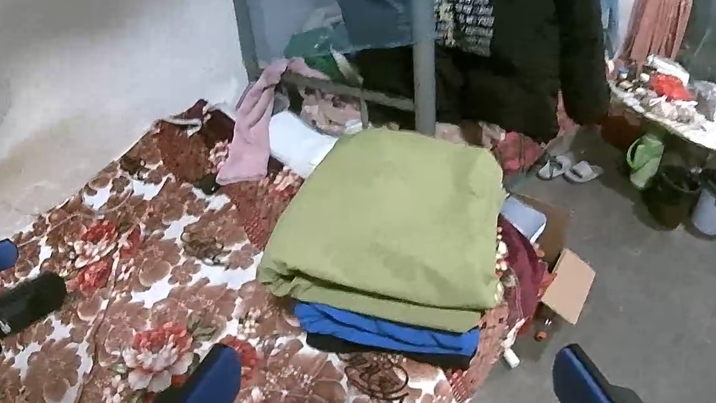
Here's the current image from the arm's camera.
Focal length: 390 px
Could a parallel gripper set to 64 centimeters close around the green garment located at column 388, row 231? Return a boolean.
true
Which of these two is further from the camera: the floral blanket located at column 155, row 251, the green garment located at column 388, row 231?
the floral blanket
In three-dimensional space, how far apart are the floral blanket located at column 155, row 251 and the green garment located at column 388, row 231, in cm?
71.7 centimeters
